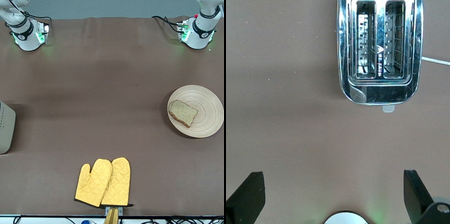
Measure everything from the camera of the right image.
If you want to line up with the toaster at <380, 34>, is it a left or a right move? Right
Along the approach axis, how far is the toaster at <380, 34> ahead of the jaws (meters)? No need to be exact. About 0.27 meters
